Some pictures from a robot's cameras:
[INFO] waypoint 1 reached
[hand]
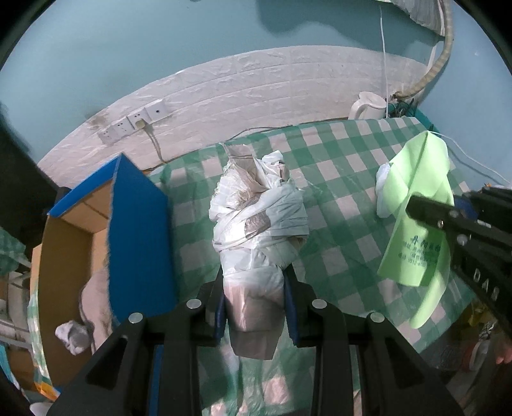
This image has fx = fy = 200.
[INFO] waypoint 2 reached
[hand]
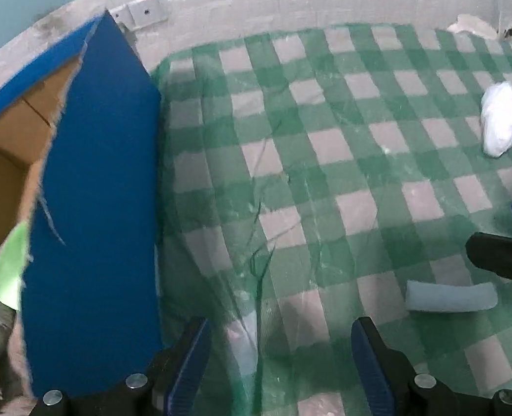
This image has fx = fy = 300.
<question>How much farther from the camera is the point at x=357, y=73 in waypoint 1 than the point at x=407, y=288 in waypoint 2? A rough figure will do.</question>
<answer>40 cm</answer>
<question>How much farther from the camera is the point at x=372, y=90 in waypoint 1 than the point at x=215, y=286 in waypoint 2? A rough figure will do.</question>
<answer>47 cm</answer>
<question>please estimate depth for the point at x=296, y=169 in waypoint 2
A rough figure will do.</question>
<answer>23 cm</answer>
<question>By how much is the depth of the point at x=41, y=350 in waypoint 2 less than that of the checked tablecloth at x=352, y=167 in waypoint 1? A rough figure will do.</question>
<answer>22 cm</answer>
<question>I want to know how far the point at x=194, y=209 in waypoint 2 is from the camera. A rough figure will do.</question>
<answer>21 cm</answer>
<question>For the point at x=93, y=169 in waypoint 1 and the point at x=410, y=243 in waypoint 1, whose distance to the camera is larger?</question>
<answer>the point at x=93, y=169 in waypoint 1</answer>
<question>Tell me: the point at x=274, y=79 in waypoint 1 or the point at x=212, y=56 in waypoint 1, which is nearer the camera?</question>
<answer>the point at x=212, y=56 in waypoint 1</answer>
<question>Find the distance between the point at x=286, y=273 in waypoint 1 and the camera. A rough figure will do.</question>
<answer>10 cm</answer>
